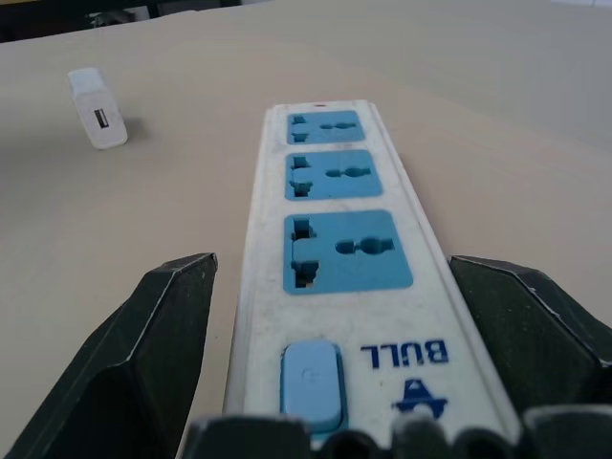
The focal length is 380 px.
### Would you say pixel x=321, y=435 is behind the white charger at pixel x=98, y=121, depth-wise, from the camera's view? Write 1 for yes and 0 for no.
0

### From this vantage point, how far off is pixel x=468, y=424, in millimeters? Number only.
64

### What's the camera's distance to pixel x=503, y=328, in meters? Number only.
0.08

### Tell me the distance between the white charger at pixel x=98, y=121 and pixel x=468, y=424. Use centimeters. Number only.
25

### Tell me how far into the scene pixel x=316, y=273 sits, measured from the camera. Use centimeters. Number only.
9

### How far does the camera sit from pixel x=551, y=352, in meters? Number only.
0.06

